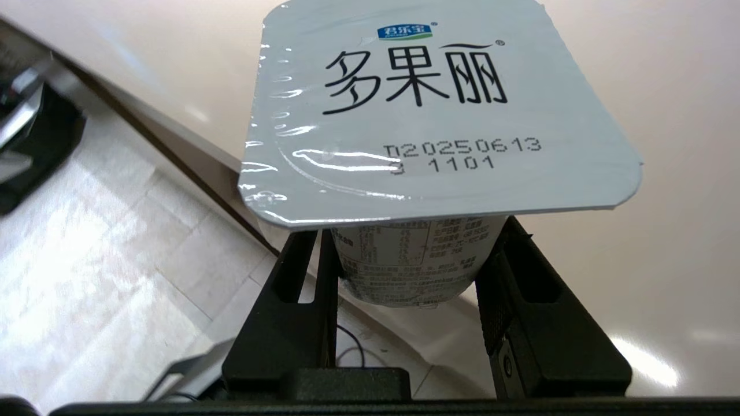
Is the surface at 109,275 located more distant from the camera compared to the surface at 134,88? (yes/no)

yes

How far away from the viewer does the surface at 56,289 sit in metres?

1.43

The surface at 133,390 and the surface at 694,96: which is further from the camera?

surface at 133,390

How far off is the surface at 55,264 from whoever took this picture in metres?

1.49

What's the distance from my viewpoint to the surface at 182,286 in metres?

1.33

